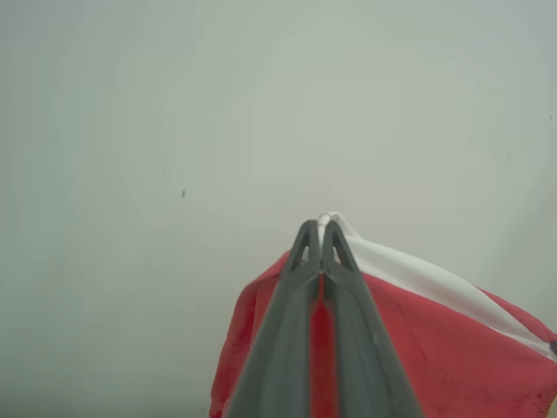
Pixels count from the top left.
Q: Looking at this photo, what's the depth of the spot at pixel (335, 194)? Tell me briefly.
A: Approximately 37.9 cm.
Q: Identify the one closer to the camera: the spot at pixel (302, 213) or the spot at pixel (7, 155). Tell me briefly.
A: The spot at pixel (7, 155) is in front.
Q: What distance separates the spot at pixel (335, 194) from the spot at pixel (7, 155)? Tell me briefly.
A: Somewhere around 33.6 cm.
